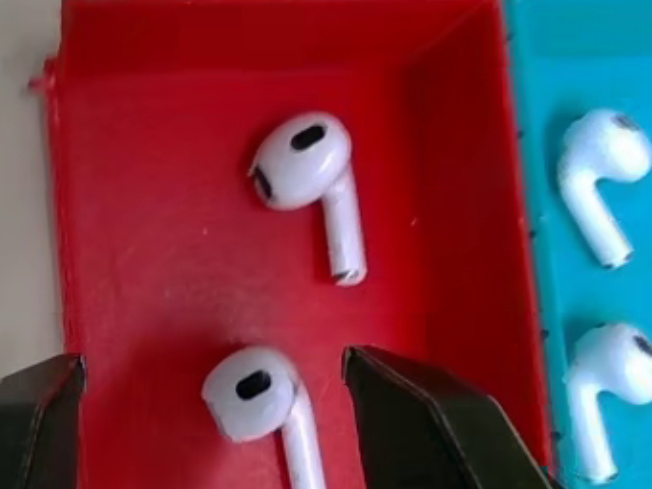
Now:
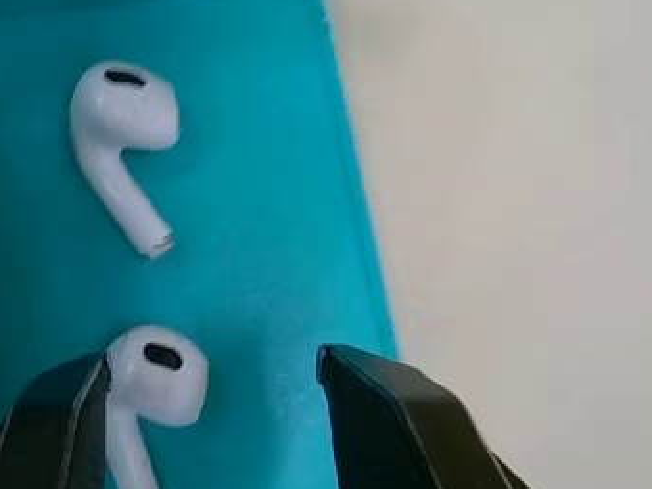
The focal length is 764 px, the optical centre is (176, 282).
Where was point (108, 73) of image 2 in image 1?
[613, 118]
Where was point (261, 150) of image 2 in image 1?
out of view
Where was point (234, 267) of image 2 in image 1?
out of view
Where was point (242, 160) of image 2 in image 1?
out of view
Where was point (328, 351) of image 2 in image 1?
on the gripper
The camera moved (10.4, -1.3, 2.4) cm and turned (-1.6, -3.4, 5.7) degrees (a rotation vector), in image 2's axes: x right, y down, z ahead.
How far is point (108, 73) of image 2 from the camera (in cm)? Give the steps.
Same point in image 1: (613, 118)
Lens distortion: small
Without the rotation = (613, 118) rotated by (1.6, 3.4, -5.7) degrees = (658, 42)
Shift in x = 658 - 108 = 550 px
Pixels from centre = 658 - 176 = 482 px
Depth = (focal length · move right - pixels from centre · move ahead) / shift = (764 · 10.4 - 482 · 2.4) / 550 = (7945.6 - 1156.8) / 550 = 6788.8 / 550 = 12.3 cm
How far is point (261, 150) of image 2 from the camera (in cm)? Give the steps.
Same point in image 1: out of view, so can't triangulate
Depth by eye ≈ 13.7 cm
